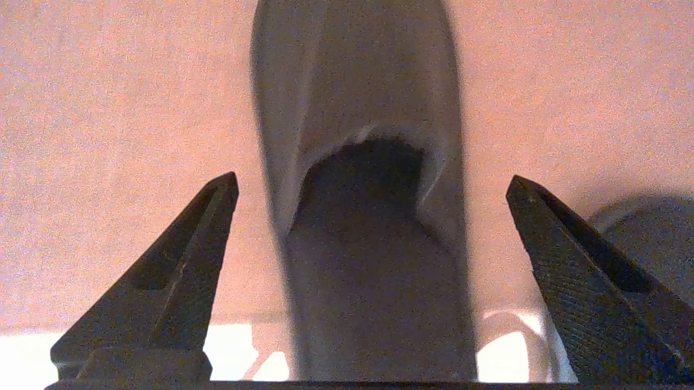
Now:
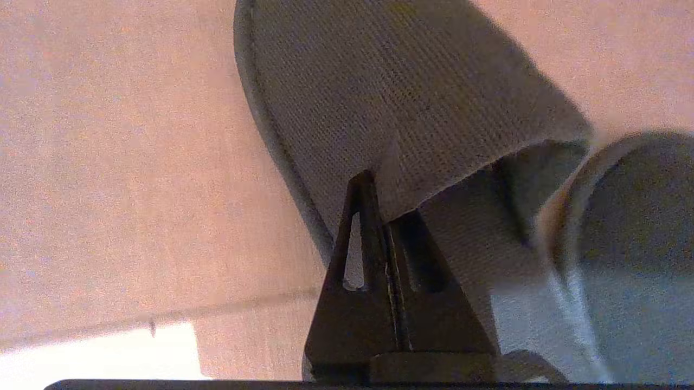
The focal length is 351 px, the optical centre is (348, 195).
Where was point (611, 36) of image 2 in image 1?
[638, 92]
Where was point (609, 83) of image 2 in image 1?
[630, 140]
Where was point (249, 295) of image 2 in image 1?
[262, 311]
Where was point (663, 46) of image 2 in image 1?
out of view
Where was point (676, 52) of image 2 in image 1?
out of view
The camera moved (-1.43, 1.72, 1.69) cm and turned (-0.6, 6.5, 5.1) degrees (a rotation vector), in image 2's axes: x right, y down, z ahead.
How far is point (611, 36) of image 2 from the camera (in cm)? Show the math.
Match in image 1: (638, 92)
Lens distortion: small
With the camera's turn undone = (638, 92) rotated by (0.6, -6.5, -5.1) degrees = (568, 75)
Parallax in x = 568 - 611 = -43 px
Pixels from centre = 568 - 348 = 220 px
Depth = (focal length * move right - pixels from centre * move ahead) / parallax = (351 * (-1.43) - 220 * 1.69) / (-43) = (-501.93 - 371.8) / (-43) = -873.73 / (-43) = 20.3 cm
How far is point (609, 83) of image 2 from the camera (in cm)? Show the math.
Match in image 1: (630, 140)
Lens distortion: small
With the camera's turn undone = (630, 140) rotated by (0.6, -6.5, -5.1) degrees = (565, 119)
Parallax in x = 565 - 609 = -44 px
Pixels from centre = 565 - 348 = 217 px
Depth = (focal length * move right - pixels from centre * move ahead) / parallax = (351 * (-1.43) - 217 * 1.69) / (-44) = (-501.93 - 366.73) / (-44) = -868.66 / (-44) = 19.7 cm
